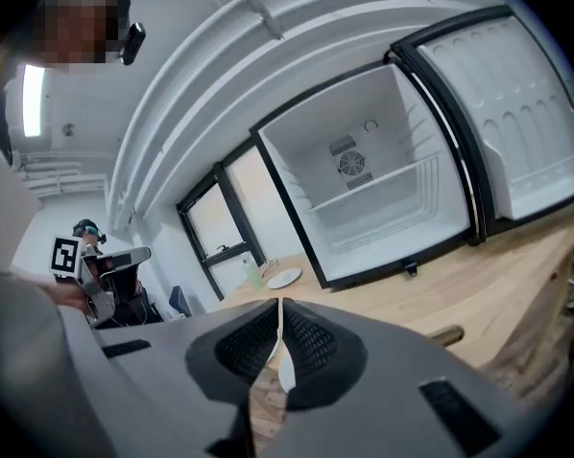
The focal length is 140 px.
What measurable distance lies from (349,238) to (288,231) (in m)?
0.784

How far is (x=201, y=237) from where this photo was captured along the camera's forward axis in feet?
5.506

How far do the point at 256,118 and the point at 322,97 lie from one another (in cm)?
95.6

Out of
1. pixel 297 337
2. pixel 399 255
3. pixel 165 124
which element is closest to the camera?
pixel 297 337

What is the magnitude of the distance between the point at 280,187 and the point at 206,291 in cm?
188.8

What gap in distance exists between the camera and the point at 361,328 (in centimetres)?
6.2

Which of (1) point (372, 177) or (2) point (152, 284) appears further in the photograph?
(2) point (152, 284)

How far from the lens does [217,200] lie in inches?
56.44

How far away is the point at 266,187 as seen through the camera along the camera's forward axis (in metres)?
1.242

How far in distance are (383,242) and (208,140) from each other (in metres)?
1.367

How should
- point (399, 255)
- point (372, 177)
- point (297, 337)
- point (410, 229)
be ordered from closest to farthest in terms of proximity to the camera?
1. point (297, 337)
2. point (399, 255)
3. point (410, 229)
4. point (372, 177)

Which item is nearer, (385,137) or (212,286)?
(385,137)

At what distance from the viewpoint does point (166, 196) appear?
135.2 centimetres

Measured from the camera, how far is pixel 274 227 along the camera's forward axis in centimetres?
129.9

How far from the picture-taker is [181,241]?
1.585m

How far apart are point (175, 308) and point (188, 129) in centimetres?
193.0

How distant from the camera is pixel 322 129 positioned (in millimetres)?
405

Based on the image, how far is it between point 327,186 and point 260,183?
2.941 ft

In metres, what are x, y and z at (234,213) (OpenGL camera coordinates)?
(-0.500, 0.152, -1.326)

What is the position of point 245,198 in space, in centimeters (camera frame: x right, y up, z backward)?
(-40.5, 29.5, -135.4)

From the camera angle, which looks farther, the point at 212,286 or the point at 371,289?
the point at 212,286

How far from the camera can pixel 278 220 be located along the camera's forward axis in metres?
1.268

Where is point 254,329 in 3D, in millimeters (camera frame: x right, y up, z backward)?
(-19, -61, -76)
